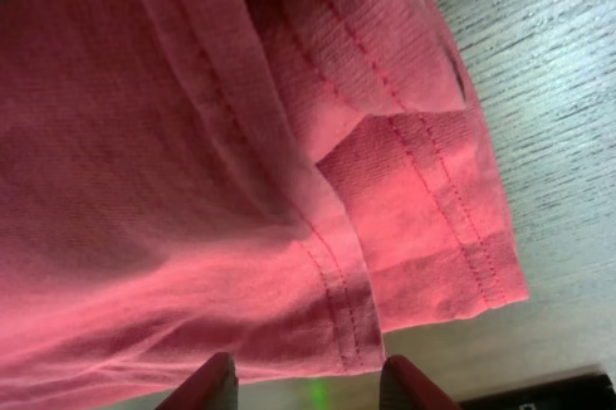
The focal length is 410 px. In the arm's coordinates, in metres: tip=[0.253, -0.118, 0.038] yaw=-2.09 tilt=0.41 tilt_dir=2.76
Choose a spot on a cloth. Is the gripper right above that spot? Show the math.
Cloth: at (206, 184)
Spot straight below the gripper: (301, 260)
Offset right in the picture ≈ -0.022 m
Offset up in the picture ≈ 0.030 m
Picture right, in the arm's axes = (cos(yaw), sin(yaw)) = (cos(-2.09), sin(-2.09)) = (-0.496, -0.868)
Picture up, in the arm's axes = (-sin(yaw), cos(yaw)) = (0.868, -0.496)
Move = offset right × picture right + offset up × picture up = -0.022 × (-0.496, -0.868) + 0.030 × (0.868, -0.496) = (0.037, 0.004) m
Goal = tip + move = (0.253, -0.118) + (0.037, 0.004) = (0.290, -0.114) m
Distance to move = √(0.037² + 0.004²) = 0.037 m
Lined up (within 0.02 m)? 0.037 ≥ 0.02, so no
